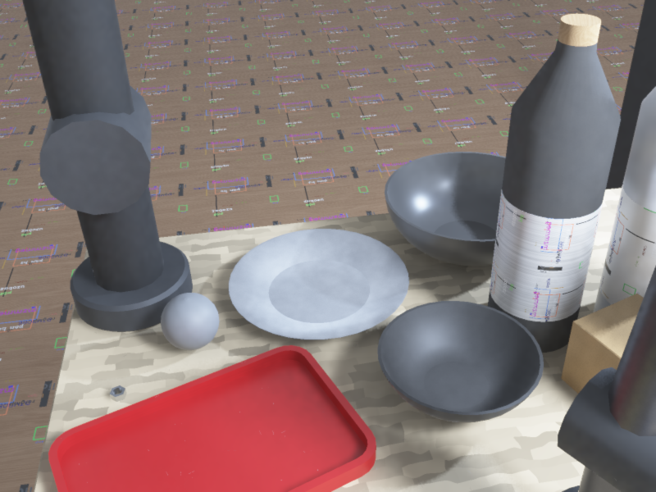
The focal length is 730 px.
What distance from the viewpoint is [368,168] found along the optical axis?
8.020 ft

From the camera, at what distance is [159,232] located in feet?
7.106

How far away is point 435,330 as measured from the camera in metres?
0.708

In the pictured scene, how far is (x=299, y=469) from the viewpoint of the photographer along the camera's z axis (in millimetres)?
601

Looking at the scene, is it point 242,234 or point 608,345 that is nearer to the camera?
point 608,345

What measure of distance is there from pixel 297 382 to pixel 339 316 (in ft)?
0.332

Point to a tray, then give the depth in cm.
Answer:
(225, 435), 63.3 cm

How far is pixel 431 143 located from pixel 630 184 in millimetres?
1963

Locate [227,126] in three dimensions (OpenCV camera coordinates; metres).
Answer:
(-0.379, -0.450, 2.744)

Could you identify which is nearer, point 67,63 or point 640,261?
point 67,63

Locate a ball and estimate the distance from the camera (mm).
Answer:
(189, 321), 692 mm

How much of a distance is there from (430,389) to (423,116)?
7.235 ft

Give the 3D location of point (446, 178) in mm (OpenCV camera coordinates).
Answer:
(149, -85, 914)

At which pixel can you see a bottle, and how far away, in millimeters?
(554, 186), 603 millimeters

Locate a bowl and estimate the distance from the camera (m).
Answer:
(448, 205), 0.909 m

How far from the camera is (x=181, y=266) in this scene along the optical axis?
785 millimetres

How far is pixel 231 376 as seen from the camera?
2.241 ft

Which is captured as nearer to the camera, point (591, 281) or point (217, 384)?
point (217, 384)

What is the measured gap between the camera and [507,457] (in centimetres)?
60.7

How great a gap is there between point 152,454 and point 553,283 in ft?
1.258

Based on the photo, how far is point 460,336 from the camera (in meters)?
0.707
